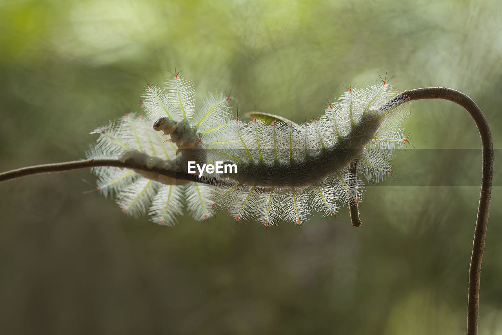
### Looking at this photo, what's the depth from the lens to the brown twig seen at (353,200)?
2.7 inches.

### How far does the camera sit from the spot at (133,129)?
3.0 inches.

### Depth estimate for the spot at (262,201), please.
2.8 inches.

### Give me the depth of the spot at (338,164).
2.6 inches.

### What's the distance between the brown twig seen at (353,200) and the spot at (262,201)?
0.6 inches.

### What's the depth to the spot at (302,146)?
2.6 inches.

